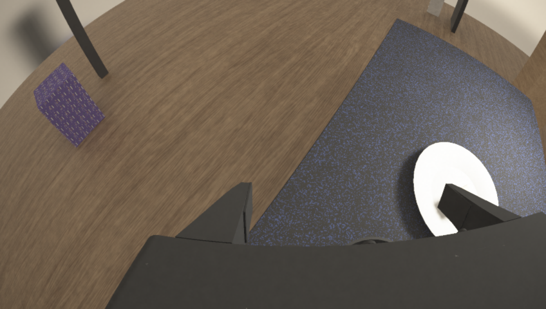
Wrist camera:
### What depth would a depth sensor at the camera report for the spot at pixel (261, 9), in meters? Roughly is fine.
2.0 m

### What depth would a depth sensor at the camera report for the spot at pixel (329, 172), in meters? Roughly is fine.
0.3 m

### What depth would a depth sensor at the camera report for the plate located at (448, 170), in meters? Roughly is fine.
0.3 m

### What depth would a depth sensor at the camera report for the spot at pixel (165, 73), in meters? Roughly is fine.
1.6 m

